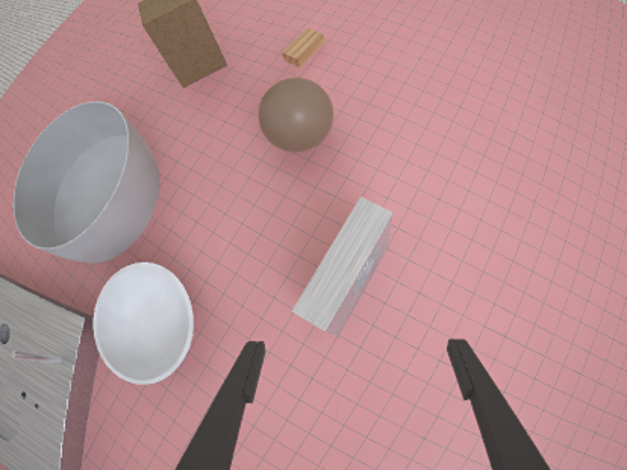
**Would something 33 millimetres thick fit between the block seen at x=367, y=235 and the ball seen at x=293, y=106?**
Yep

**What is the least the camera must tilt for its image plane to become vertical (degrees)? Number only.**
71

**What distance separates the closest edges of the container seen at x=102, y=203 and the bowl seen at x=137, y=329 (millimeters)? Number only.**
25

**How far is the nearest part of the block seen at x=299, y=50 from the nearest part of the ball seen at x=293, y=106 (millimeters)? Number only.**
47

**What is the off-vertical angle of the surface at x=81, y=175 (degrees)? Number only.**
90

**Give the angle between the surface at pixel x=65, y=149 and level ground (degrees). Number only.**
85

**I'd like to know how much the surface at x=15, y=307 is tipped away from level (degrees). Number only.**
0

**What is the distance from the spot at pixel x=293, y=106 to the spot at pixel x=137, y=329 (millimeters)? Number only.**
202

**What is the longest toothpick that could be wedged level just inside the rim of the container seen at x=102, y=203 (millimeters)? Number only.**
128

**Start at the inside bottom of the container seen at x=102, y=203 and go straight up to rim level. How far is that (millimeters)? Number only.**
51

